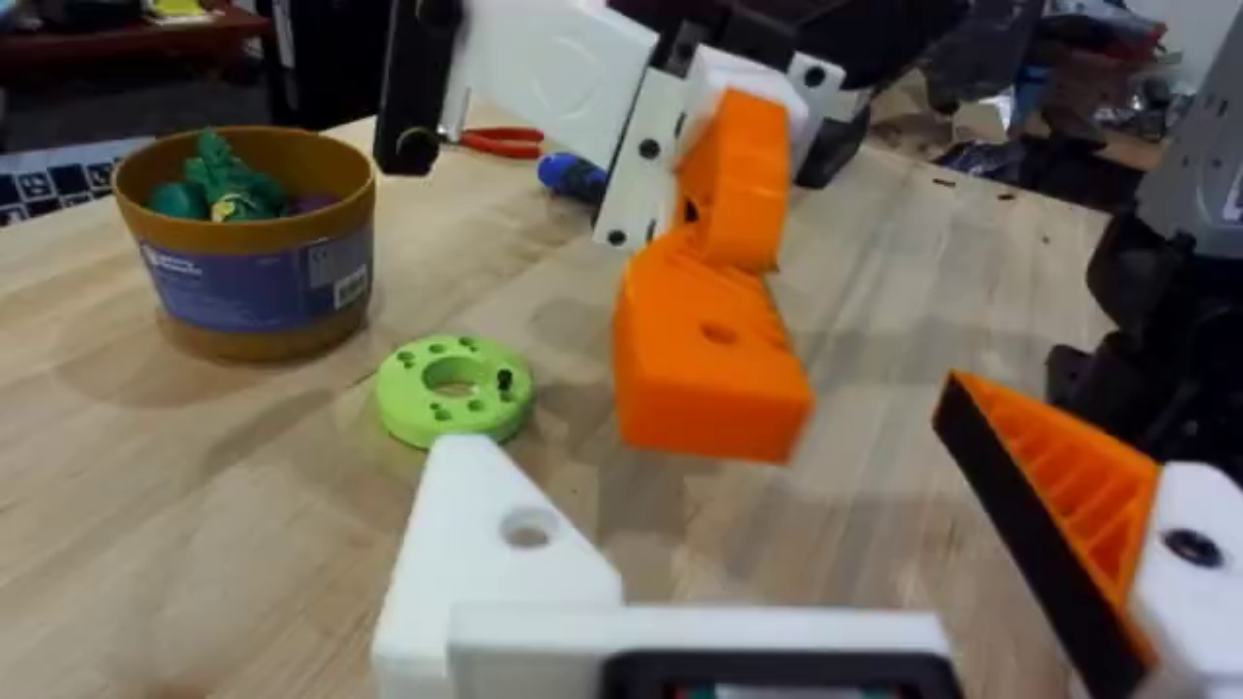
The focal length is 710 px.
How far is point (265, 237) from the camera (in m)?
0.37
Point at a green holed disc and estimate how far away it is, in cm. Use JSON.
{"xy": [455, 387], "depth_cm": 42.4}
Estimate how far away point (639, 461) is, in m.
0.40
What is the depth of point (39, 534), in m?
0.31
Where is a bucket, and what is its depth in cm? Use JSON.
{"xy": [261, 282], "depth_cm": 38.3}
